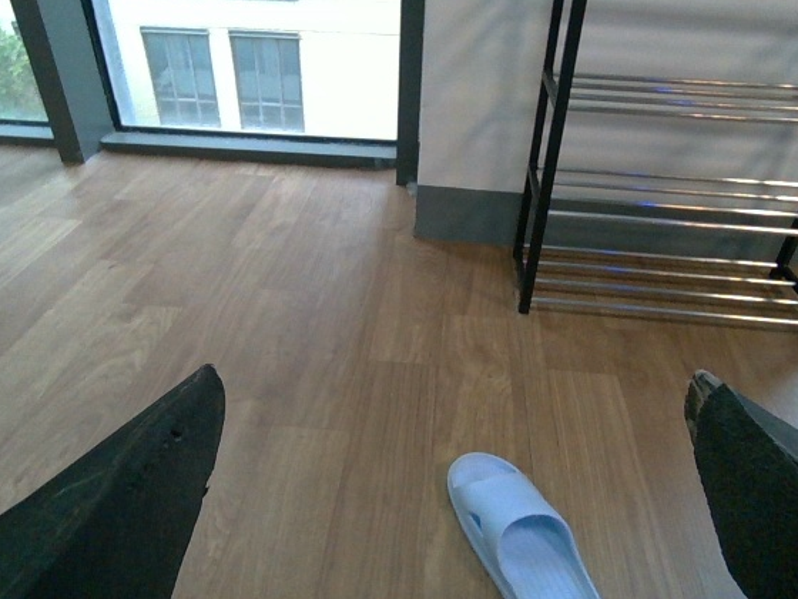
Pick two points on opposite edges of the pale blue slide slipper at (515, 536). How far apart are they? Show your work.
Real span ≈ 8.5 cm
Endpoints: (481, 558), (555, 512)
Apparent span = √((555 − 481)² + (558 − 512)²) = 87 px
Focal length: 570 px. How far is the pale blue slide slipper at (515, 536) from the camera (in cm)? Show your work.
Distance = focal length × real span / apparent span = 570 × 8.5 / 87 = 55.7 cm
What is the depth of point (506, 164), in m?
1.003
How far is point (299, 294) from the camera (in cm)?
96.8
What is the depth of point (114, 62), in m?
1.532
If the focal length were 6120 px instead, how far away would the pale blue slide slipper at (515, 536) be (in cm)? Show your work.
Distance = focal length × real span / apparent span = 6120 × 8.5 / 87 = 597.9 cm
